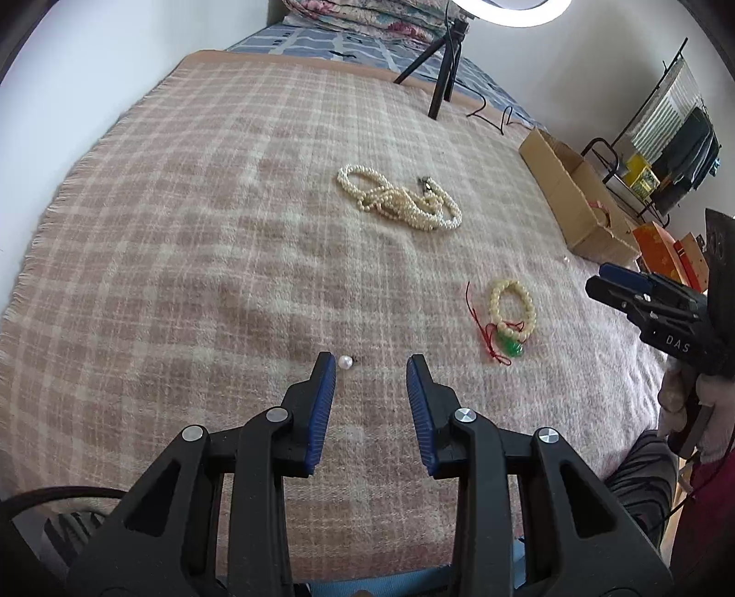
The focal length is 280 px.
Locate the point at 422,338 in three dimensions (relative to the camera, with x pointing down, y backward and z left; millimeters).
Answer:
(35, -199, -38)

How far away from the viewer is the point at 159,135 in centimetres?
22.3

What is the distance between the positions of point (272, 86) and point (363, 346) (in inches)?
15.59

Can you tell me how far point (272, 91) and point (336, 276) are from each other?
1.056ft

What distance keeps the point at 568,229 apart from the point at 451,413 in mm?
374

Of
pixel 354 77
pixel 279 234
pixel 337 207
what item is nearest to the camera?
pixel 279 234

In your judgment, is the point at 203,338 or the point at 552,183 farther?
the point at 552,183

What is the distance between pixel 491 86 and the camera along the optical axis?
856mm

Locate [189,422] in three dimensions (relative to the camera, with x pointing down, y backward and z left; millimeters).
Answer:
(78, -130, 106)

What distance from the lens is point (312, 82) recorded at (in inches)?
14.22

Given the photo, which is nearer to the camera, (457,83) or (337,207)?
(337,207)

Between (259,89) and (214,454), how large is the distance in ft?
1.445

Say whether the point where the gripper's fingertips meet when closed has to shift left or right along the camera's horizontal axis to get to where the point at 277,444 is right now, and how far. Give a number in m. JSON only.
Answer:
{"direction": "left", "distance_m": 0.026}

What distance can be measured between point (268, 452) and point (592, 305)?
15.06 inches

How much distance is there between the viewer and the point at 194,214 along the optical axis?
192mm

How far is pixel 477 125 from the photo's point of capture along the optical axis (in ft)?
1.457

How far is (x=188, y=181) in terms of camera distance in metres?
0.205

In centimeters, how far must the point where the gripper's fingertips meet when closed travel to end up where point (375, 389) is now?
5.2

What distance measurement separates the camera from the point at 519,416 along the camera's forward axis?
7.36 inches

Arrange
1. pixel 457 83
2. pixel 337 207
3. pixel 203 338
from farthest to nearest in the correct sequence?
pixel 457 83 → pixel 337 207 → pixel 203 338

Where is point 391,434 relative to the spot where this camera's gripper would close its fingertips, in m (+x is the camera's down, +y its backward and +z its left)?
(0.056, -0.031, -0.014)

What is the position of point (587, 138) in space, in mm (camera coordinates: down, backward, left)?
(-1234, -1548, -1785)

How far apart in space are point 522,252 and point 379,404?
228 millimetres

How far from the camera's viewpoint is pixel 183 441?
0.061 m

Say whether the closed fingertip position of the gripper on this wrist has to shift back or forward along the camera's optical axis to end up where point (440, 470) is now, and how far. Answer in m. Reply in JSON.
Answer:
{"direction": "back", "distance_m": 0.066}

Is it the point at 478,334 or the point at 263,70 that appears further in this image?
the point at 263,70

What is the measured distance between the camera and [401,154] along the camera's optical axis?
1.006 ft
